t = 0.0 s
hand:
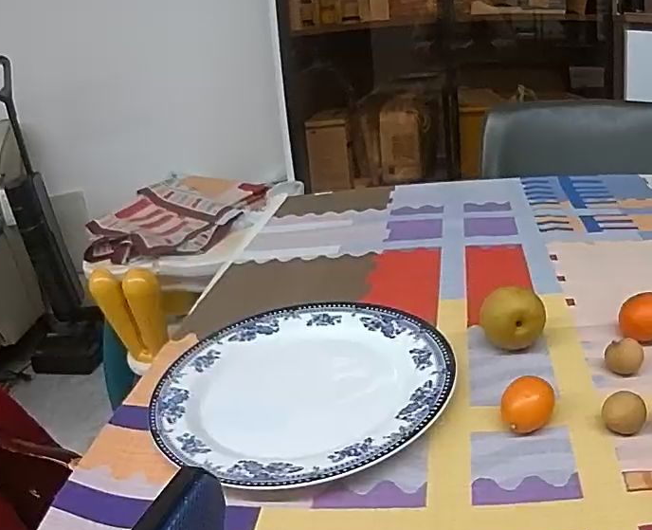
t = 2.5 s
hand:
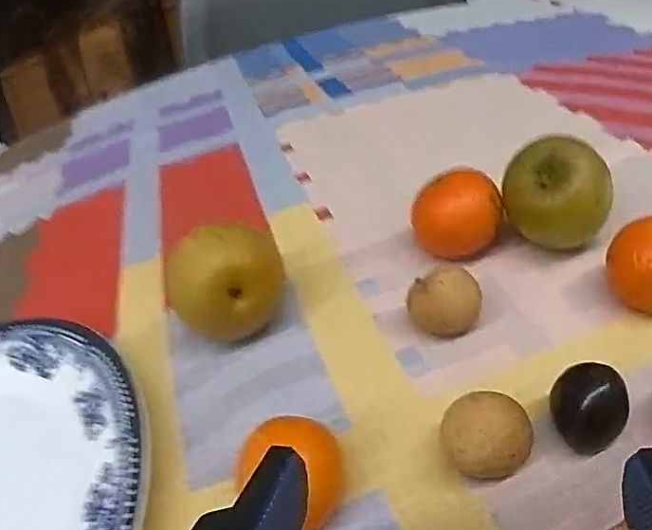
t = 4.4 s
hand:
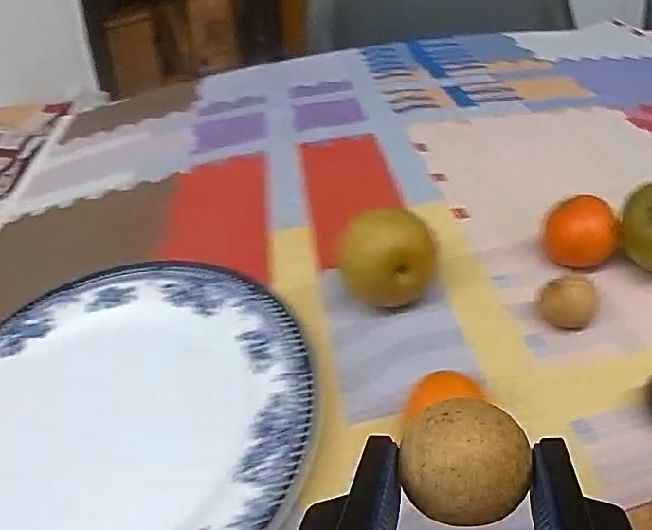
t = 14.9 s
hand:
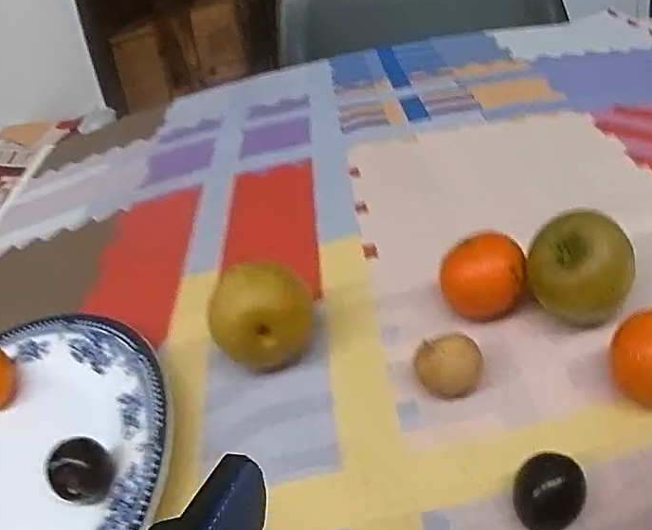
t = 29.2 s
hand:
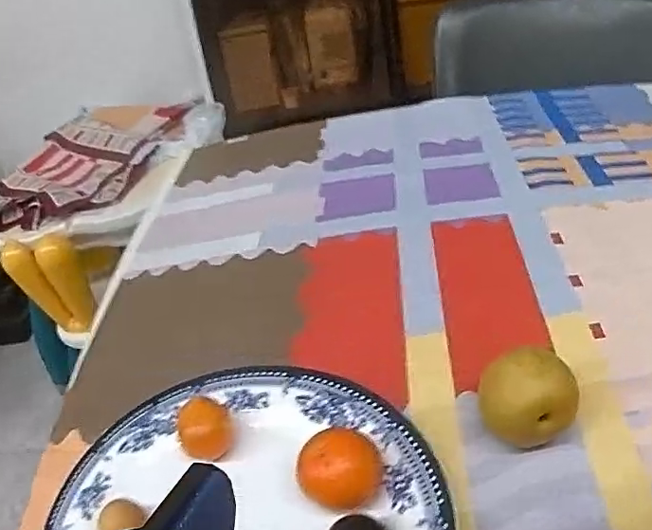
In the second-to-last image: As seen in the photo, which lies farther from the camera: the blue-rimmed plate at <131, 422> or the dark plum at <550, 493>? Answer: The blue-rimmed plate.
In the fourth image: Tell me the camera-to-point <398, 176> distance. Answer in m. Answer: 0.39m.
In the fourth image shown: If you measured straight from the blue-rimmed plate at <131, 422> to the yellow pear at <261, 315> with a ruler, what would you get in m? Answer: 0.08m.
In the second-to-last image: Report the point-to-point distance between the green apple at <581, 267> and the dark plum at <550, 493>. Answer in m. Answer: 0.10m.
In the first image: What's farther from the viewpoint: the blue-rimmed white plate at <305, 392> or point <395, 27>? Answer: Point <395, 27>.
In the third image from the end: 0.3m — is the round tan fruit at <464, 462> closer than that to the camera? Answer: Yes.
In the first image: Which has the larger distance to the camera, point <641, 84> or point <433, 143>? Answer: Point <433, 143>.
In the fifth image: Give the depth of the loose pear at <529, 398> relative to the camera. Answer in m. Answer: 0.25m.
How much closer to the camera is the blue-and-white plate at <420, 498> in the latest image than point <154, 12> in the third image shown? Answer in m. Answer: 1.02m.
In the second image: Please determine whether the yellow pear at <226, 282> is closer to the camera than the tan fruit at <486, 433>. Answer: No.
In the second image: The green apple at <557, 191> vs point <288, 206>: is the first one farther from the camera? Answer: No.
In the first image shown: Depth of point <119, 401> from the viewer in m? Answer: 1.62m.
